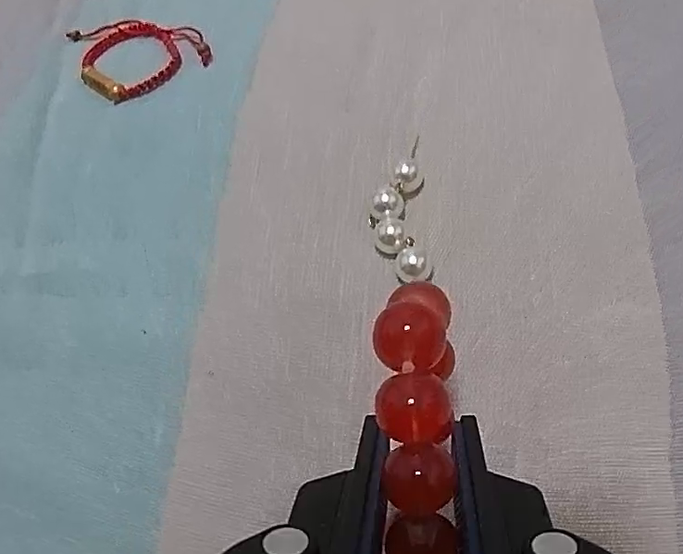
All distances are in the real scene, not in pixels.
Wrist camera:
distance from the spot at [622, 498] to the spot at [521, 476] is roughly 30mm
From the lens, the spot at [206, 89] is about 241mm away.
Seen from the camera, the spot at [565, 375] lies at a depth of 157mm.
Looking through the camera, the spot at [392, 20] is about 244mm away.
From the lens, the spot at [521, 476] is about 146mm away.
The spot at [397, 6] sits 250mm from the camera.
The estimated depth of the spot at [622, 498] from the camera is 137mm.
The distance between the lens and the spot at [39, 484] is 169mm.
